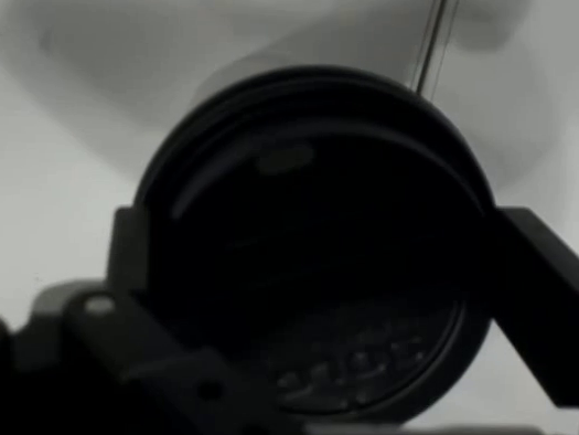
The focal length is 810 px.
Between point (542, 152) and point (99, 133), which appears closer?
point (99, 133)

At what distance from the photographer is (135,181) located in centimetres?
25.7

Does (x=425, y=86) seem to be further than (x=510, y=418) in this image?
No

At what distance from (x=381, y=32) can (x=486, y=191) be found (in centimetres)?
9.4

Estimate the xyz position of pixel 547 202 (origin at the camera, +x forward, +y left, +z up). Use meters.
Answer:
(0.284, -0.084, 0.006)

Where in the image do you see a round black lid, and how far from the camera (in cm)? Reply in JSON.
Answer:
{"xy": [328, 236], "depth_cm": 16.5}

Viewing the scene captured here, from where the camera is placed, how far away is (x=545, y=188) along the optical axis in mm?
282

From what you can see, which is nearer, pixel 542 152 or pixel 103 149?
pixel 103 149

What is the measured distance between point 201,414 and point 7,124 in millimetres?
178

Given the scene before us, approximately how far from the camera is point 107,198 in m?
0.258

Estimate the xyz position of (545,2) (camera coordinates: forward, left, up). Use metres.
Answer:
(0.256, -0.076, 0.066)

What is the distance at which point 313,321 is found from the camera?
0.556 feet

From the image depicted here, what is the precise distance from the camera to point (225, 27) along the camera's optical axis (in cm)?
24.2

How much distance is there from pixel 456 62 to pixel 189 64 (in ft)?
0.272

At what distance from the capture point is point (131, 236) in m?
0.145

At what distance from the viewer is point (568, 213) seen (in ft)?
0.941

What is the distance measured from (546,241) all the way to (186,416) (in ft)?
0.284

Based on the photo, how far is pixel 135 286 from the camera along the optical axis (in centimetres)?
12.8
